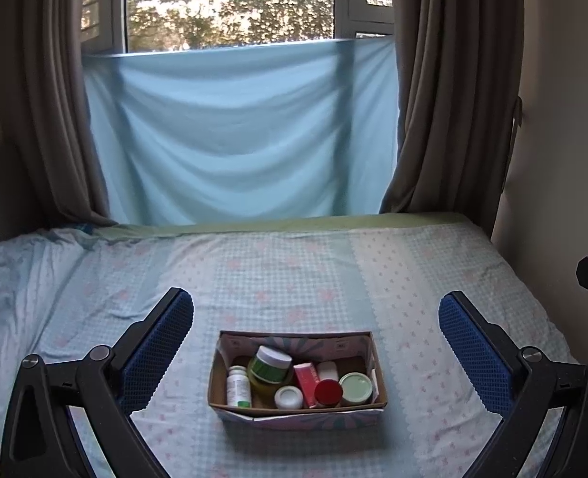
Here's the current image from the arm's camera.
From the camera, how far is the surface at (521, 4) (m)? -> 0.496
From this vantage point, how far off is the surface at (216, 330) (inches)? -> 25.8
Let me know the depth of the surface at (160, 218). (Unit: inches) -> 47.2
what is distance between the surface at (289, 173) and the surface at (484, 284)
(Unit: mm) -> 800
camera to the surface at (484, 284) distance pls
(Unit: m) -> 0.712
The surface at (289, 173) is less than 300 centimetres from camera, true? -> yes
